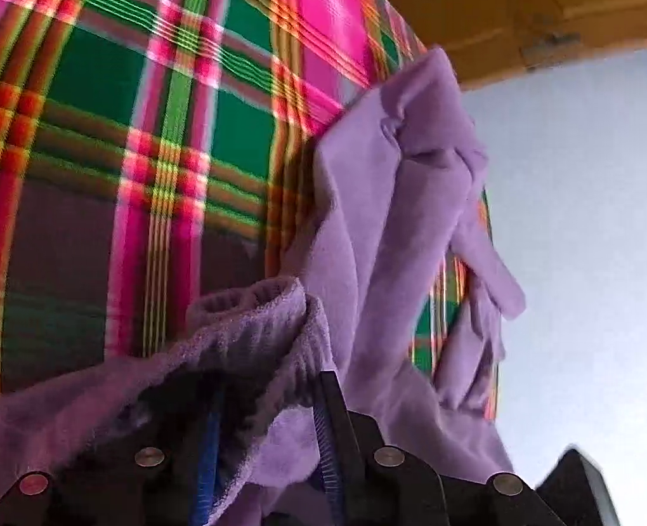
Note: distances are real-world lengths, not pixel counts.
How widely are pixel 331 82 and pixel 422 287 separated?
15.0 cm

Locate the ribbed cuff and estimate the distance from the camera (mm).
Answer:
(254, 327), 114 mm

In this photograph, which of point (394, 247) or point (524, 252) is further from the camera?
point (524, 252)

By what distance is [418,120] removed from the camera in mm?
267

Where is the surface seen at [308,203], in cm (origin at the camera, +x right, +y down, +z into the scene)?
(-0.8, -3.2, 21.1)

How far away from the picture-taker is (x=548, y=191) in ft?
3.290

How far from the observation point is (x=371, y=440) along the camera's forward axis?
0.294ft

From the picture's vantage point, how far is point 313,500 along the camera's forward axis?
164 mm

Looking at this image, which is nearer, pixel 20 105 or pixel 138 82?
pixel 20 105

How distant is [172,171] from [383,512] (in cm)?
13.7

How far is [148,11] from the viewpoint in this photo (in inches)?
5.51

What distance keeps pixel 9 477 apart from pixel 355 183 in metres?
0.214

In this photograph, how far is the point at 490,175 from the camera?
44.39 inches

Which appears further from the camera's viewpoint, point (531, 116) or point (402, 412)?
point (531, 116)

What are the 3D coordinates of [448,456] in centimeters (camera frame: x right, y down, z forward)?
(8.4, 12.2, 22.1)

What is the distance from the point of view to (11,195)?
0.093m

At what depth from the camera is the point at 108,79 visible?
124 millimetres

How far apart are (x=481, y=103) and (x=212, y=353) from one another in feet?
4.301
